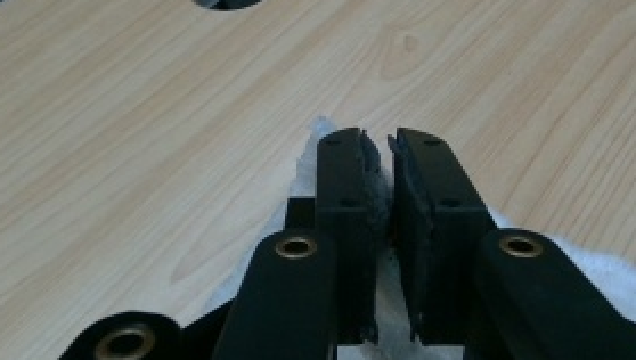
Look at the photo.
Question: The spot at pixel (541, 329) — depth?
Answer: approx. 5.9cm

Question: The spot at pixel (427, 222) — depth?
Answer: approx. 8.3cm

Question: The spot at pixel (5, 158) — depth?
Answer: approx. 20.6cm

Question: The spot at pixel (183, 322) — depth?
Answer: approx. 16.5cm

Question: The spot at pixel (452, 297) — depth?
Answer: approx. 8.5cm

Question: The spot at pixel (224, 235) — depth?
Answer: approx. 17.9cm

